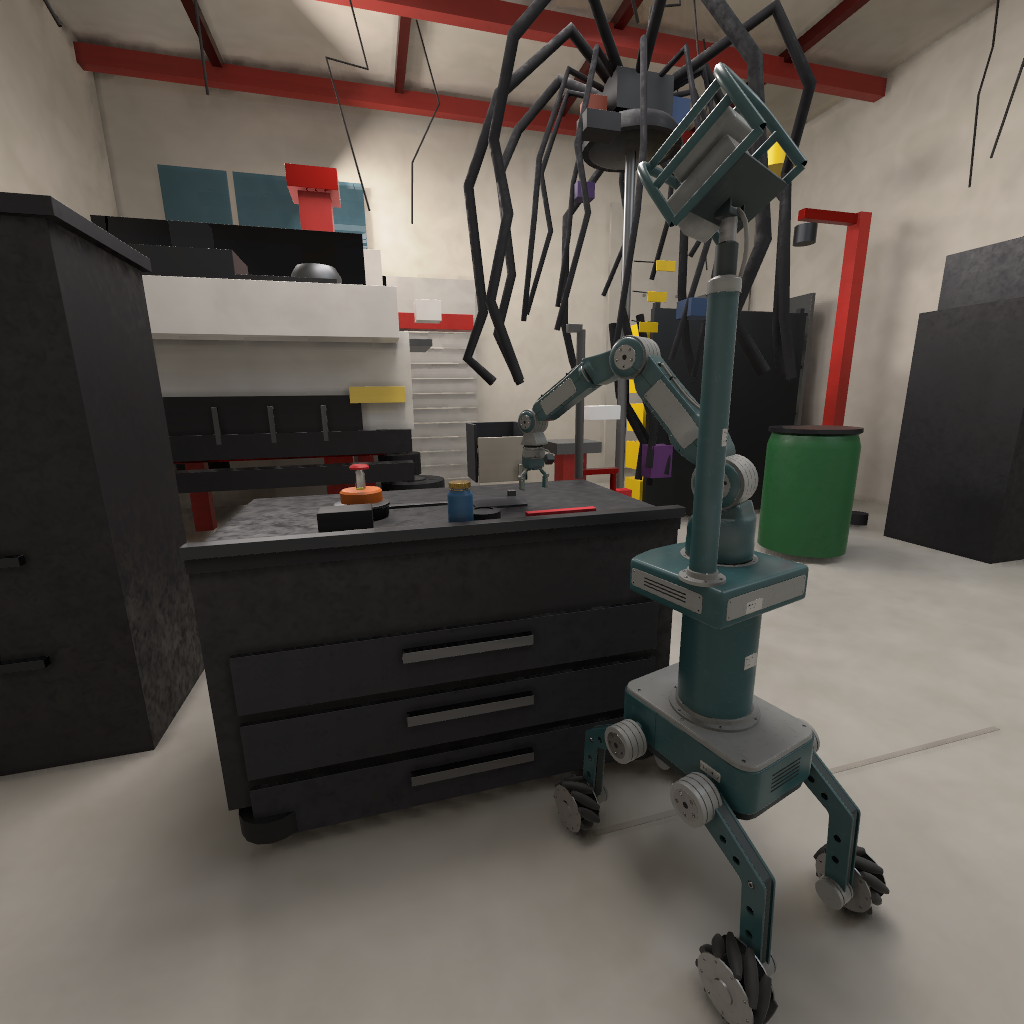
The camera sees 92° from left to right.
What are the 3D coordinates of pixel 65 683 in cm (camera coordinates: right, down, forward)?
(-146.9, 56.4, 162.2)

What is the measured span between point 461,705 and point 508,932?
0.509 metres

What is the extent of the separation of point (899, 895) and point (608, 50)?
378.9cm

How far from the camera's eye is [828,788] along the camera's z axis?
1.124 m

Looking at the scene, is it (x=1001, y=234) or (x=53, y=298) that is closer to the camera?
(x=53, y=298)

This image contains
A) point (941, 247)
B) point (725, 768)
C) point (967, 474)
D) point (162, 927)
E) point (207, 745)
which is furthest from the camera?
point (941, 247)

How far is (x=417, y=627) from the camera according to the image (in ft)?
4.348

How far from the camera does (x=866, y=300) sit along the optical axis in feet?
17.902

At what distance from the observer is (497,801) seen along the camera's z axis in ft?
4.925

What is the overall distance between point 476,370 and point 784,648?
2.319 meters

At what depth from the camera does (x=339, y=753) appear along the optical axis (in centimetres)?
132.6

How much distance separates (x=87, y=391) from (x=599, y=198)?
640.4cm

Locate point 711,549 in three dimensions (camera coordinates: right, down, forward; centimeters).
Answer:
(38.7, 7.3, 95.6)

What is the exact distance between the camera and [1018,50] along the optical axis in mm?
4072

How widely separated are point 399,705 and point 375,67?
6.183 metres

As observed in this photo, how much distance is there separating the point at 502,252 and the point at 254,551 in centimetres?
232.3

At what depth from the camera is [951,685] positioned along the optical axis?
6.771ft

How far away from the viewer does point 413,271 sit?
19.130 feet

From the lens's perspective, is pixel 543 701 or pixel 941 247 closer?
pixel 543 701

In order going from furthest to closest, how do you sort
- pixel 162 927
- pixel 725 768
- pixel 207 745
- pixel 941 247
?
pixel 941 247, pixel 207 745, pixel 162 927, pixel 725 768

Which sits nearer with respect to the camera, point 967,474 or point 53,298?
point 53,298

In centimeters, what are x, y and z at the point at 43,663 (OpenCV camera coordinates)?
(-148.4, 48.0, 156.1)

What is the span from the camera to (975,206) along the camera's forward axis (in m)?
4.432
